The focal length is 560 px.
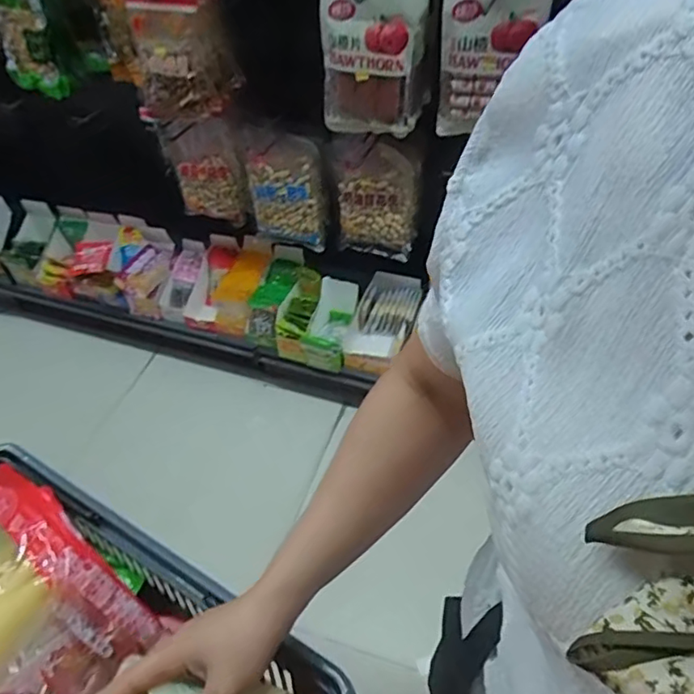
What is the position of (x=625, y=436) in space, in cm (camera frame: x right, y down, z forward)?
(8.5, 2.7, 17.0)

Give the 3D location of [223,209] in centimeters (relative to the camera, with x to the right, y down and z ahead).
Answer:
(-29.5, -33.0, 133.6)

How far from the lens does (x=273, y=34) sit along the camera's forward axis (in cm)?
107.5

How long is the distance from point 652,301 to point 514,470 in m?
0.070

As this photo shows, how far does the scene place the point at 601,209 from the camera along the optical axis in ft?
0.608

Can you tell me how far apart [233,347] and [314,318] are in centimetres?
23.1

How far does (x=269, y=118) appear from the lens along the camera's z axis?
1.255 meters

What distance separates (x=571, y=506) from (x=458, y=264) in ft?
0.355

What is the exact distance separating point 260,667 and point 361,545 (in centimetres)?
10.5

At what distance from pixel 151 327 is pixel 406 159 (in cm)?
81.8

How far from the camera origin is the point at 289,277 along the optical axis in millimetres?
1469

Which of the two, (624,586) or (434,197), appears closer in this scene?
(624,586)

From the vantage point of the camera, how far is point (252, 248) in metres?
1.473

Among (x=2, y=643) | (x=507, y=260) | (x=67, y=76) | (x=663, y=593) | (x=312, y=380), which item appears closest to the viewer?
(x=663, y=593)

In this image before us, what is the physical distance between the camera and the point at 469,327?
0.733 ft

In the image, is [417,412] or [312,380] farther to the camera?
[312,380]

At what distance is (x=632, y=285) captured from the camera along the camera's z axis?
0.569ft

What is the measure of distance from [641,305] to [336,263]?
1.229 metres

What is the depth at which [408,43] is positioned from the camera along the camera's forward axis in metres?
0.902

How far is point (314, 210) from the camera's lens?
1228 mm

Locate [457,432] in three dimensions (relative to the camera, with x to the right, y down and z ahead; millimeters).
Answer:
(79, 61, 402)

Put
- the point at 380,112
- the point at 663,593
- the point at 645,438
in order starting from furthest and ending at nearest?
the point at 380,112
the point at 645,438
the point at 663,593
